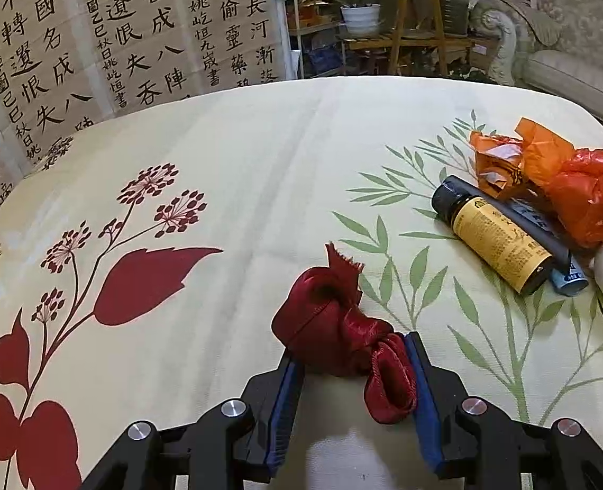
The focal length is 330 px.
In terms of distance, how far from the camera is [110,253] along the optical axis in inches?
7.65

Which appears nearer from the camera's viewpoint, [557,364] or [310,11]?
[557,364]

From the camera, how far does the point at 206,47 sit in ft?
2.778

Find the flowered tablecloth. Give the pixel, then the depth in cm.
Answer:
(243, 164), 23.6 cm

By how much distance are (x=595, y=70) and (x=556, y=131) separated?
1463 mm

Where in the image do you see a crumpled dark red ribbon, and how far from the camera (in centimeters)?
(343, 328), 10.3 centimeters

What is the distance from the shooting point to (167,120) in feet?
1.119

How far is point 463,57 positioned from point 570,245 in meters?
2.927

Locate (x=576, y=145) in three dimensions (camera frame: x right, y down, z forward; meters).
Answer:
(0.241, -0.097, 0.204)

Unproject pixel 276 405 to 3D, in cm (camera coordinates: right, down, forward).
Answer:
(-0.8, 4.3, 8.0)

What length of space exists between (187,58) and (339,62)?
2.726ft

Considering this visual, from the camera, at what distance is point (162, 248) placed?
187mm

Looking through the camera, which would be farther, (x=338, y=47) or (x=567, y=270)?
(x=338, y=47)

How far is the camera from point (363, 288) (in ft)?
0.475

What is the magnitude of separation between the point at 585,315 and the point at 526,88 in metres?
1.654

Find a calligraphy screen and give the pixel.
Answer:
(83,31)

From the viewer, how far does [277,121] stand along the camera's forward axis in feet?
0.915

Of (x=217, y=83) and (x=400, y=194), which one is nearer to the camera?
(x=400, y=194)

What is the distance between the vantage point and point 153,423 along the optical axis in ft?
0.374

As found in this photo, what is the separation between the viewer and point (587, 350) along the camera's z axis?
0.319 feet
